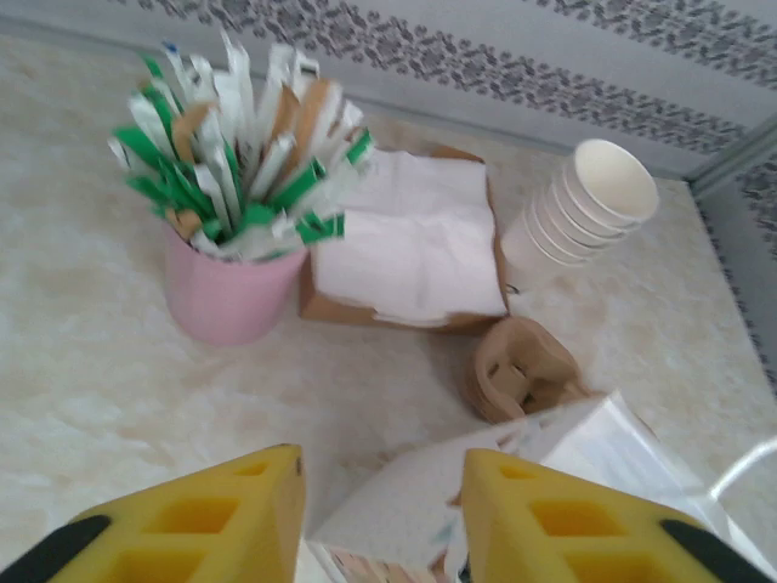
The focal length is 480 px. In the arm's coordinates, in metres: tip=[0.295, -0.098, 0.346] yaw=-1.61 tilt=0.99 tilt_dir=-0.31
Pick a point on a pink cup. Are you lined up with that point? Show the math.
Pink cup: pixel (231, 292)
Where the gripper would land if lowered vertically: (220, 522)
Offset right in the image ≈ -0.027 m (measured in the arm's xy plane; from this camera angle, the point appears right of the landing spot)
Offset up in the image ≈ 0.140 m
Image right, in the arm's axes = (cos(yaw), sin(yaw)) = (cos(-1.61), sin(-1.61)) = (-0.039, -0.999)
Image up, in the arm's axes = (-sin(yaw), cos(yaw)) = (0.999, -0.039)
Move = offset right × image right + offset up × image up = -0.027 × (-0.039, -0.999) + 0.140 × (0.999, -0.039) = (0.141, 0.022) m
Target = tip + move = (0.295, -0.098) + (0.141, 0.022) = (0.436, -0.076) m
Length of the move = √(0.141² + 0.022²) = 0.143 m
Lined up (within 0.02 m)? 0.143 ≥ 0.02, so no
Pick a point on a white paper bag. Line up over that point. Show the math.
White paper bag: pixel (401, 510)
Where the gripper would land if lowered vertically: (220, 522)
Offset right in the image ≈ 0.080 m
Offset up in the image ≈ 0.003 m
Image right, in the arm's axes = (cos(yaw), sin(yaw)) = (cos(-1.61), sin(-1.61)) = (-0.039, -0.999)
Image up, in the arm's axes = (-sin(yaw), cos(yaw)) = (0.999, -0.039)
Move = offset right × image right + offset up × image up = 0.080 × (-0.039, -0.999) + 0.003 × (0.999, -0.039) = (0.000, -0.080) m
Target = tip + move = (0.295, -0.098) + (0.000, -0.080) = (0.295, -0.178) m
Length of the move = √(0.000² + (-0.080)²) = 0.080 m
Lined up to begin with (within 0.02 m)? 0.080 ≥ 0.02, so no
